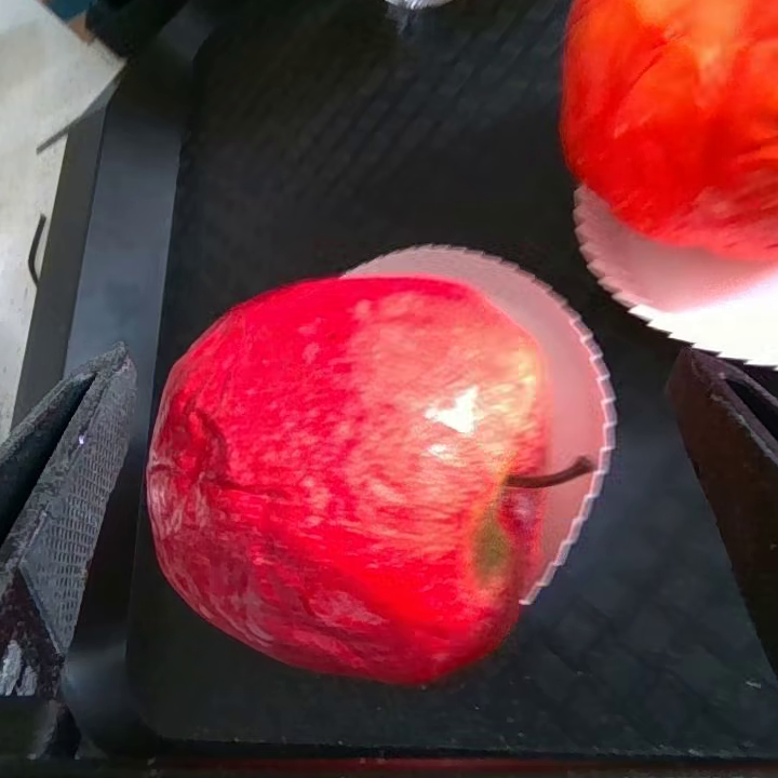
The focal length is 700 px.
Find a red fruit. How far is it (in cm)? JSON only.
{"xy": [352, 412], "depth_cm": 11.0}
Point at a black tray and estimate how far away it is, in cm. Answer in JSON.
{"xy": [324, 133], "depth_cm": 25.3}
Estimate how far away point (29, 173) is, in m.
0.373
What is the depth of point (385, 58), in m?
0.249
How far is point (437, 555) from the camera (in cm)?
10.8
